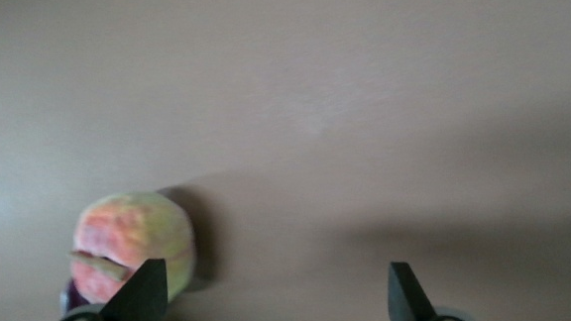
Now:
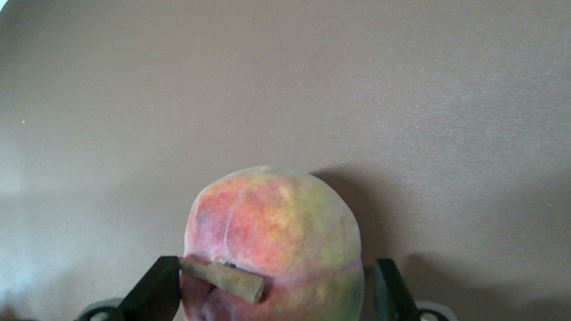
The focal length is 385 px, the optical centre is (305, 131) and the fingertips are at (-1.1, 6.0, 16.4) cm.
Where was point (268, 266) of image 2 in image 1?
[127, 261]
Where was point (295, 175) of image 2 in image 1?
[148, 204]
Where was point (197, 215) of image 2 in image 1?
[84, 228]
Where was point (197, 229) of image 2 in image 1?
[84, 236]
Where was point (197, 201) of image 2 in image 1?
[84, 217]
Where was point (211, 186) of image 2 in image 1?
[93, 208]
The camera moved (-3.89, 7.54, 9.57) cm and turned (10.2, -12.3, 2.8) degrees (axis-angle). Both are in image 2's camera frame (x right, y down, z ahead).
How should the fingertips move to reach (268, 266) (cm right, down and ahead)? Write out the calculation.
Same point in image 1: (127, 261)
Lens distortion: small
Corrected for the turn = (127, 261) rotated by (-10.2, 12.3, -2.8) degrees = (218, 337)
Disparity in y = 337 - 266 = 71 px
Pixels from centre = 337 - 131 = 206 px
Depth = (focal length * move down - pixels from centre * move ahead) / disparity = (385 * 7.54 - 206 * 9.57) / 71 = (2902.9 - 1971.42) / 71 = 931.48 / 71 = 13.1 cm
Right of the camera = (x - centre x) * depth / focal length = (268 - 305) * 13.1 / 385 = -1.3 cm
Down from the camera = (y - centre y) * depth / focal length = (266 - 131) * 13.1 / 385 = 4.6 cm
Offset = (right, down, depth) - fingertips = (-1.3, 4.6, 13.1) - (-1.1, 6.0, 16.4) = (-0.2, -1.4, -3.3) cm
If I closed now, would that point be between the fingertips? maybe
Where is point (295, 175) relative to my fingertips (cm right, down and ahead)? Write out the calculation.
Same point in image 1: (148, 204)
Lens distortion: small
Corrected for the turn = (148, 204) rotated by (-10.2, 12.3, -2.8) degrees = (238, 277)
Disparity in y = 277 - 175 = 102 px
Pixels from centre = 277 - 131 = 146 px
Depth = (focal length * move down - pixels from centre * move ahead) / disparity = (385 * 7.54 - 146 * 9.57) / 102 = (2902.9 - 1397.22) / 102 = 1505.68 / 102 = 14.8 cm
Right of the camera = (x - centre x) * depth / focal length = (295 - 305) * 14.8 / 385 = -0.4 cm
Down from the camera = (y - centre y) * depth / focal length = (175 - 131) * 14.8 / 385 = 1.7 cm
Offset = (right, down, depth) - fingertips = (-0.4, 1.7, 14.8) - (-1.1, 6.0, 16.4) = (0.7, -4.3, -1.6) cm
If I closed now, would that point be between the fingertips? no
